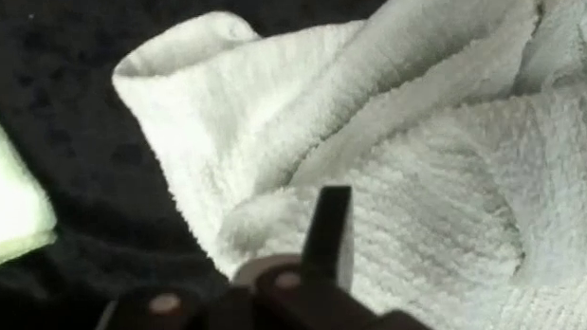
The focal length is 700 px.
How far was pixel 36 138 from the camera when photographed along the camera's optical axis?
0.290 meters

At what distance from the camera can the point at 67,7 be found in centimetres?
26.6

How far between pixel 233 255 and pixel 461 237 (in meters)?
0.069

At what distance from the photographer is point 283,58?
0.808 ft

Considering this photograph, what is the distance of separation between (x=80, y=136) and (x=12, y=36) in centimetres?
4.3

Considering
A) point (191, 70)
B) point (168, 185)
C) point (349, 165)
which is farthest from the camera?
point (168, 185)

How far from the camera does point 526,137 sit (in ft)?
0.609

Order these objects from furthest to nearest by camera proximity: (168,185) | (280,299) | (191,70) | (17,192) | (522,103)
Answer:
(17,192) → (168,185) → (191,70) → (522,103) → (280,299)

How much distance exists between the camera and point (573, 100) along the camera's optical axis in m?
0.189

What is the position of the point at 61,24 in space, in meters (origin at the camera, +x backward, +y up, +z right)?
(-0.269, 0.052, -0.084)

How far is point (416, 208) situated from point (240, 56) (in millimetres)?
87

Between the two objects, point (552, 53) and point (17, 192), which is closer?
point (552, 53)

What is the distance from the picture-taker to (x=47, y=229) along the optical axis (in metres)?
0.295

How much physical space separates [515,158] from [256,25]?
0.113 metres

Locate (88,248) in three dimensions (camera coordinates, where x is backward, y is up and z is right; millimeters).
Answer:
(-306, -34, -82)

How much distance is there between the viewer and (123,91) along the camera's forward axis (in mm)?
251

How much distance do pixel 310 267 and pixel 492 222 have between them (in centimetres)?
9.2

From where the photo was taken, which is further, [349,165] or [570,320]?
[570,320]

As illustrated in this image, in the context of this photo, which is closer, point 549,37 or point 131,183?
point 549,37

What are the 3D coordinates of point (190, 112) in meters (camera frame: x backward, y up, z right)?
(-0.247, 0.018, -0.035)

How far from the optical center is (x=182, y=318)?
4.27 inches

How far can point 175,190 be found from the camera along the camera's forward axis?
264mm
